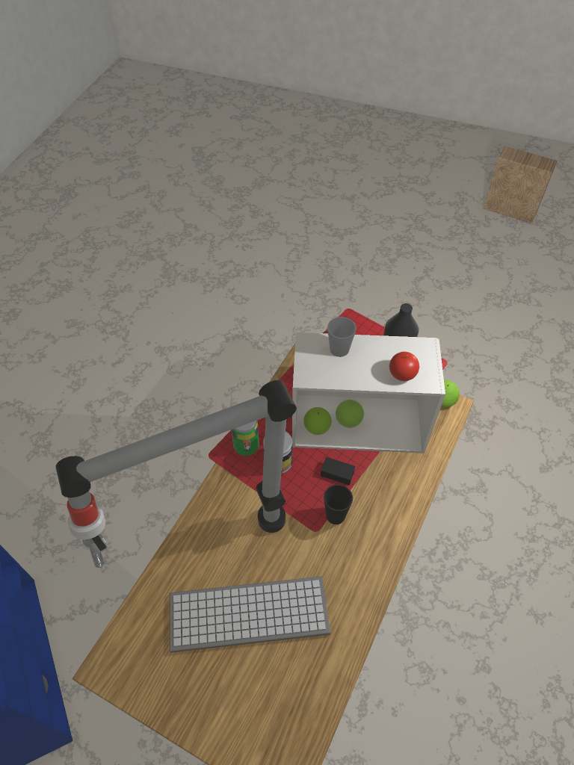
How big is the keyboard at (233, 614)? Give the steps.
True size ~ 35.7 cm
Opposite edges: (169, 622), (326, 604)
Apparent size = sqrt((326 - 169)**2 + (622 - 604)**2) = 158 px
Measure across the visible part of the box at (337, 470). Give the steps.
True size ~ 7.9 cm
Opposite edges: (323, 466), (352, 475)
Apparent size = sqrt((352 - 323)**2 + (475 - 466)**2) = 30 px
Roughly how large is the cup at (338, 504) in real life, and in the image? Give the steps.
True size ~ 10.0 cm
Opposite edges: (338, 484), (338, 524)
Apparent size = 524 - 484 = 40 px
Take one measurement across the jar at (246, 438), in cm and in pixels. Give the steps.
True size ~ 6.6 cm
Opposite edges: (232, 440), (257, 437)
Apparent size = sqrt((257 - 232)**2 + (440 - 437)**2) = 25 px
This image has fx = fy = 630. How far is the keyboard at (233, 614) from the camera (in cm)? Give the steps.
Distance = focal length * true size / apparent size = 630 * 35.7 / 158 = 142.3 cm
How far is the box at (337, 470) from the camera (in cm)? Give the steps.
Distance = focal length * true size / apparent size = 630 * 7.9 / 30 = 165.9 cm
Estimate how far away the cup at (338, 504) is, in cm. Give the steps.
Distance = focal length * true size / apparent size = 630 * 10.0 / 40 = 157.5 cm
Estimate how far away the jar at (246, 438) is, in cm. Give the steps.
Distance = focal length * true size / apparent size = 630 * 6.6 / 25 = 166.3 cm
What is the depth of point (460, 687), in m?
2.056
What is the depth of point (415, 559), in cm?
230.7
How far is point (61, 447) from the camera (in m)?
2.584
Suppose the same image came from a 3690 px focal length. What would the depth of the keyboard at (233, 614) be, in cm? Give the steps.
Distance = focal length * true size / apparent size = 3690 * 35.7 / 158 = 833.8 cm
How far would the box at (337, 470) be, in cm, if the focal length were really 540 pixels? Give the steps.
Distance = focal length * true size / apparent size = 540 * 7.9 / 30 = 142.2 cm
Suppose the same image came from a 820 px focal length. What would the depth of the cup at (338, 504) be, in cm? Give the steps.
Distance = focal length * true size / apparent size = 820 * 10.0 / 40 = 205.0 cm
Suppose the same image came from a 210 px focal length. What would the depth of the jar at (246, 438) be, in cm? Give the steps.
Distance = focal length * true size / apparent size = 210 * 6.6 / 25 = 55.4 cm
